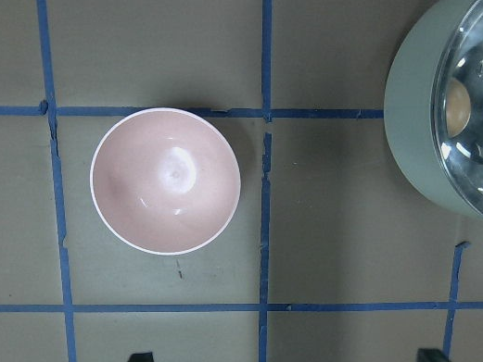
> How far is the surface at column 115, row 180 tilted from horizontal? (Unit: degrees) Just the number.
68
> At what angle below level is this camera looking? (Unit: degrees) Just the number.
81
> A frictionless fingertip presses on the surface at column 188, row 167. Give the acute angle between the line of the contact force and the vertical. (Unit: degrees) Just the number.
3
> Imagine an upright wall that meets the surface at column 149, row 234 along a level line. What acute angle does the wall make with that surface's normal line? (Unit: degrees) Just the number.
67
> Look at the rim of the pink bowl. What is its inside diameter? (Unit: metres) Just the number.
0.141
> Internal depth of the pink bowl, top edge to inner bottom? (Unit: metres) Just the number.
0.059
